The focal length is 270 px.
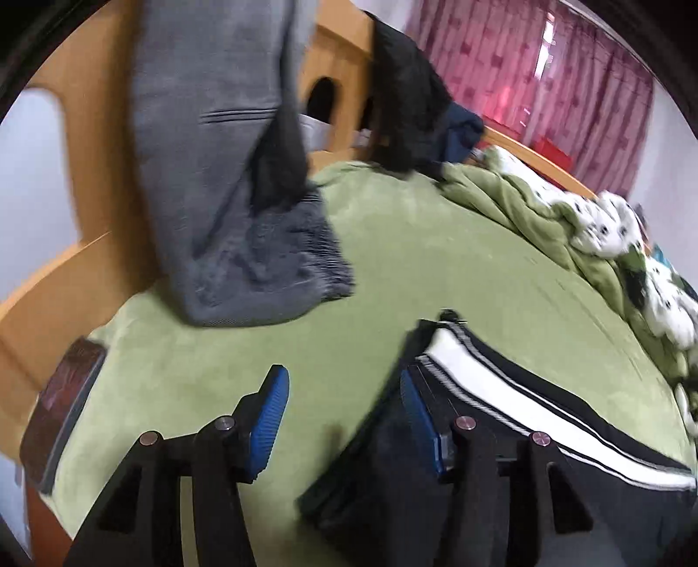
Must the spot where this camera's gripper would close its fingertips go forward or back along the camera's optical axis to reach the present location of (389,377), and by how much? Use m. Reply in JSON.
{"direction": "forward", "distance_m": 0.079}

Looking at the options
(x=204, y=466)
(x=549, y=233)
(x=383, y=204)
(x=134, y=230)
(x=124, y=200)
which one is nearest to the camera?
(x=204, y=466)

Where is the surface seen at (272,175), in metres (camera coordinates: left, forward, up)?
(0.080, 0.266, 0.140)

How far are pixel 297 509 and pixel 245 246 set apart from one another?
0.797ft

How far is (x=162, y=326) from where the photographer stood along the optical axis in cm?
17.9

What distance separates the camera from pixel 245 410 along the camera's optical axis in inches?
3.28

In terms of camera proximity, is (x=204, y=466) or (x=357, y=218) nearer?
(x=204, y=466)

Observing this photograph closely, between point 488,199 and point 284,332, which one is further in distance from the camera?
point 488,199

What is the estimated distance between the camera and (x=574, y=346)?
312 millimetres

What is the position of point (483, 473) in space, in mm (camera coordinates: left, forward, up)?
(-36, 52, -44)

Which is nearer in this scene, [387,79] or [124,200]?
[124,200]

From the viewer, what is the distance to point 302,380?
188mm

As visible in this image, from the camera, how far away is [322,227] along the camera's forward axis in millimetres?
320

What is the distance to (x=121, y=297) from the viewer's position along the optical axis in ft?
0.593

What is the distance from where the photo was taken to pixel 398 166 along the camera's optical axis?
0.684m

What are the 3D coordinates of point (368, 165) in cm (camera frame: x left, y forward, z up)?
(-6.4, 65.4, 37.0)

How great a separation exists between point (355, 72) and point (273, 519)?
2.218 feet

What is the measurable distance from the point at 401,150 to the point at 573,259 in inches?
22.92

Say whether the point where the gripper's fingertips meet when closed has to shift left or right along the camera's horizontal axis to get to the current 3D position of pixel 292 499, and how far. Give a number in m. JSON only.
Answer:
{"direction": "left", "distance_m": 0.030}

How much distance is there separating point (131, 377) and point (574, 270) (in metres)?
0.924

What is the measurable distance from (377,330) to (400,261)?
13.5 cm

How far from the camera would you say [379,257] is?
34.1 cm

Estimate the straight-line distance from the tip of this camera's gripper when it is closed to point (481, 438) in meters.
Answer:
0.077

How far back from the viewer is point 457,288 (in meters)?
0.333

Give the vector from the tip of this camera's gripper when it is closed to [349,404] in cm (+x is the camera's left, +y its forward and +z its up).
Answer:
(-0.3, 5.2, -3.8)

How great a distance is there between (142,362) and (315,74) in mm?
464

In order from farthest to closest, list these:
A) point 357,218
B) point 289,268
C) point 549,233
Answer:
point 549,233 → point 357,218 → point 289,268
